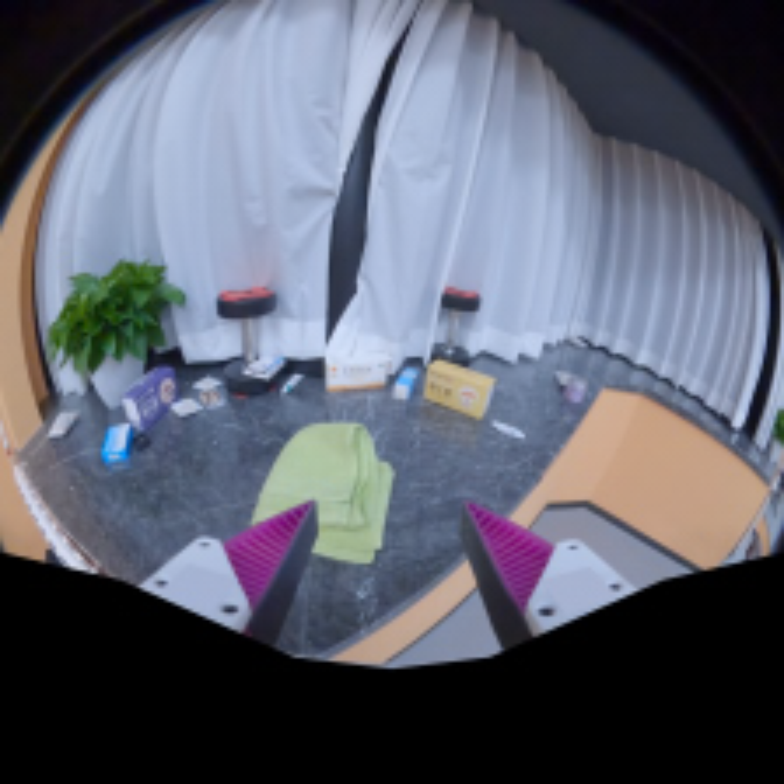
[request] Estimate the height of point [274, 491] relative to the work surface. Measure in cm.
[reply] about 4.7 centimeters
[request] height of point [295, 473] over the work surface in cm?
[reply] about 5.7 centimeters
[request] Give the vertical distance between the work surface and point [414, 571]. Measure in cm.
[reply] about 0.0 centimeters
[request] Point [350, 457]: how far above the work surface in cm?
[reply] about 7.5 centimeters
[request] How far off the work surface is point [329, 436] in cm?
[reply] about 8.5 centimeters
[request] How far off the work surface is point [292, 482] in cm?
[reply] about 5.4 centimeters
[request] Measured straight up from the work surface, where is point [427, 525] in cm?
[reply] about 0.0 centimeters
